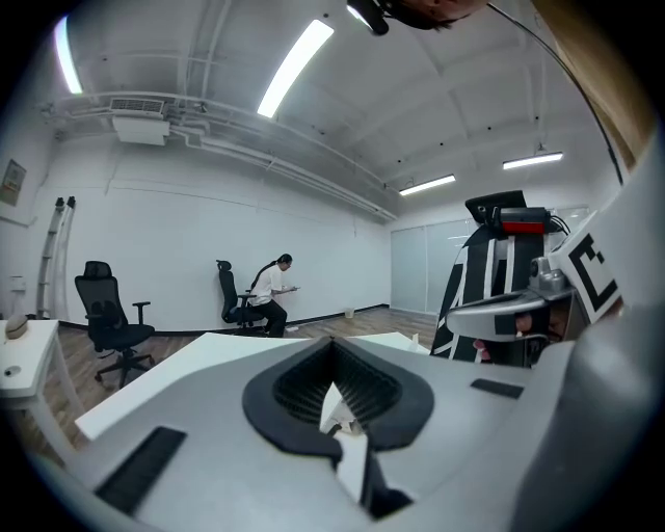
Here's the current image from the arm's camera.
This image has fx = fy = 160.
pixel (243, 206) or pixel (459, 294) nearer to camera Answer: Pixel (459, 294)
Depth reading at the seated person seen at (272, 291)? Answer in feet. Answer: 6.9 feet
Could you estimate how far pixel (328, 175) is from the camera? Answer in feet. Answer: 10.7 feet
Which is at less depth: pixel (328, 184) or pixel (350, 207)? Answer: Pixel (328, 184)
